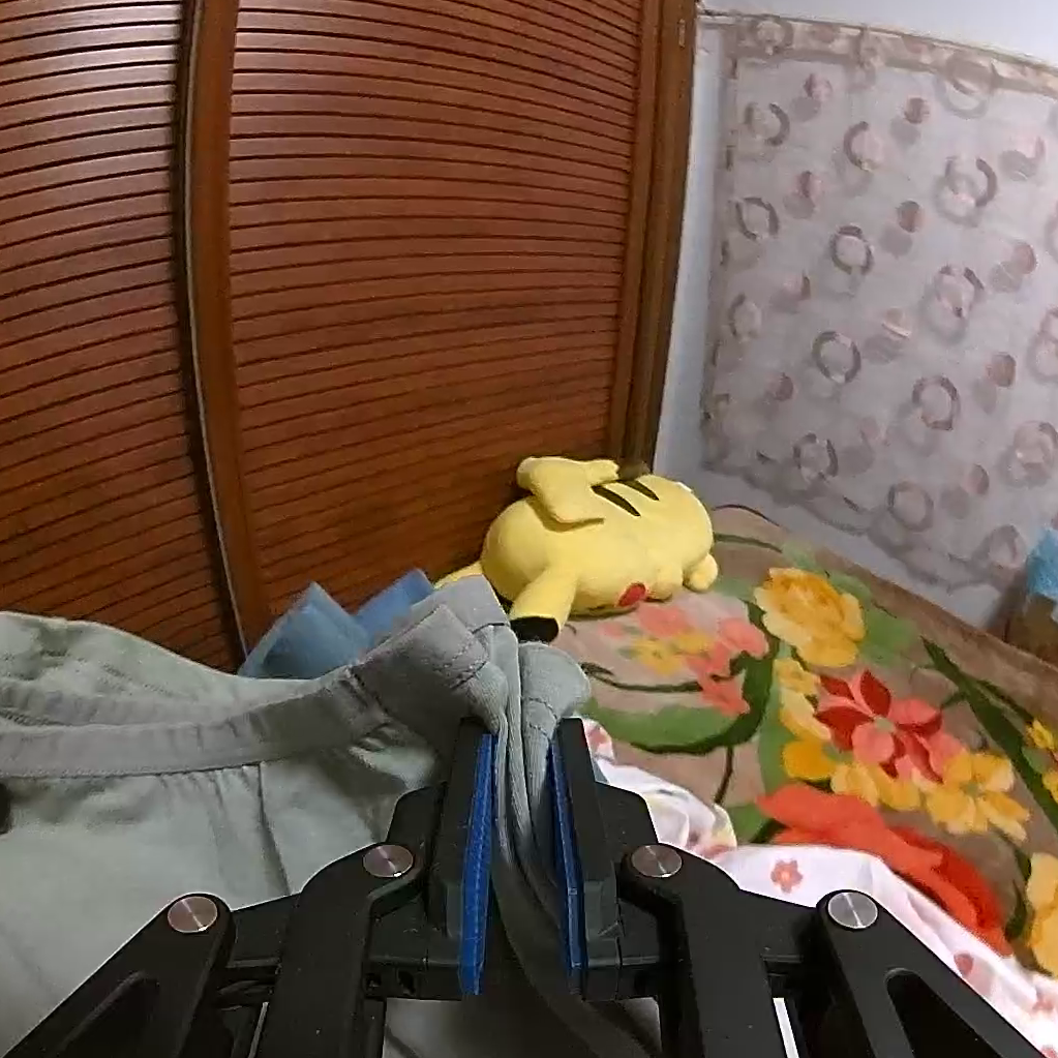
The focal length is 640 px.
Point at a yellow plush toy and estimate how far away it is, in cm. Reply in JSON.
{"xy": [607, 533], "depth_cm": 87.6}
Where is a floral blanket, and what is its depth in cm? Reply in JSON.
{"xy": [938, 729], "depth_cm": 75.6}
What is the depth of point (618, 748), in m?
0.677
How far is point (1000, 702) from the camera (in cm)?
78.3
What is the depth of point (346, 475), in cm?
75.7
